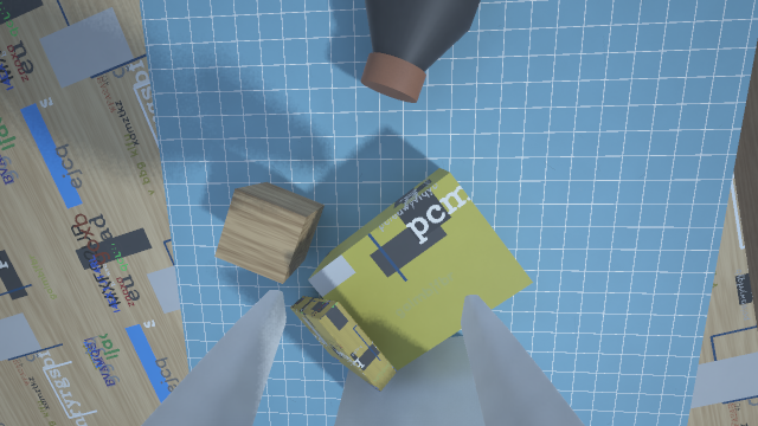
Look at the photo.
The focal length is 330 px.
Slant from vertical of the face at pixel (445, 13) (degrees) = 45 degrees
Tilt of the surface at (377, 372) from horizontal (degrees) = 35 degrees
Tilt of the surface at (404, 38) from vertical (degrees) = 61 degrees
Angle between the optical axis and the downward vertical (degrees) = 11 degrees
